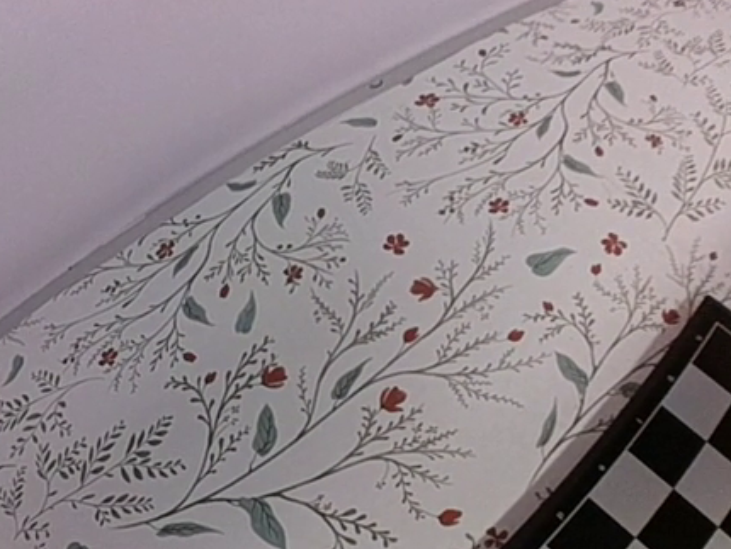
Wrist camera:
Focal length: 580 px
1. Is distance camera to the point at (24, 548) smaller than 70 centimetres?
yes
2. What's the range from the camera to the point at (131, 63) (cm)? Roughly is fine. Number only.
37
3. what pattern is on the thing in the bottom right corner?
it has a checkered pattern of black and light squares.
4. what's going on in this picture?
it shows a white surface covered in a printed design of branches, leaves and red flowers, with part of a black and white checkered board in the lower right corner and a plain pale area at the upper left.
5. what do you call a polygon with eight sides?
a polygon with eight sides is called an octagon.
6. Determine the distance from the point at (648, 313) to the point at (131, 63). In cm, please. Roughly is fine. Number only.
37
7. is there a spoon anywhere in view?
no, there isn't
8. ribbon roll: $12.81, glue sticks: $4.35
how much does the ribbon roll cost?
the ribbon roll costs $12.81.
